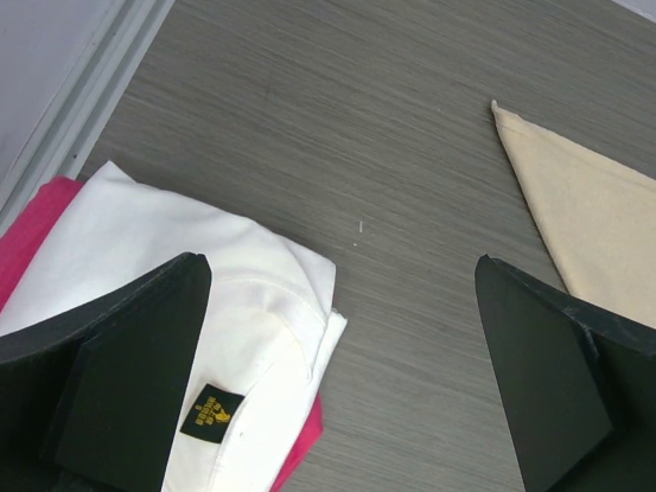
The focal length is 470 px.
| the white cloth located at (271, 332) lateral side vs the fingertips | Left |
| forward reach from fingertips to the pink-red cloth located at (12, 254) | 4.4 inches |
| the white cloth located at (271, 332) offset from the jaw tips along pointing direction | 2.8 inches |
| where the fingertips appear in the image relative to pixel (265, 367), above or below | Above |
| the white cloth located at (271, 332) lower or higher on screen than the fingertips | Lower |
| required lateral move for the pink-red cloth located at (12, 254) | Left |
